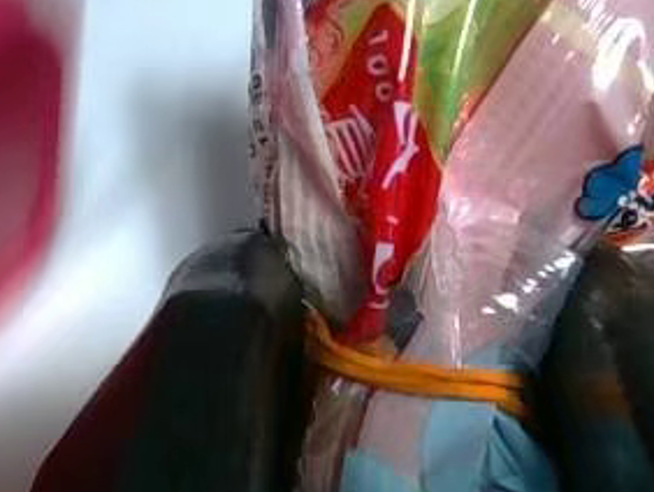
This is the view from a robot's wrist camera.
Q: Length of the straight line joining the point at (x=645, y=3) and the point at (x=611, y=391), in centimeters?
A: They're about 4 centimeters apart.
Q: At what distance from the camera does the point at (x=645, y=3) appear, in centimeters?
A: 8 centimeters from the camera.
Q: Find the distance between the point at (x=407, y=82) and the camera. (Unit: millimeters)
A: It's 76 millimeters away.
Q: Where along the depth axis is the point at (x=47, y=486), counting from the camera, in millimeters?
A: About 64 millimeters.
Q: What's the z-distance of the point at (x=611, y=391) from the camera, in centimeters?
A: It's 7 centimeters away.
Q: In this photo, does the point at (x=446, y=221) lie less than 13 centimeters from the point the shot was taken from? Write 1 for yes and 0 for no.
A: 1
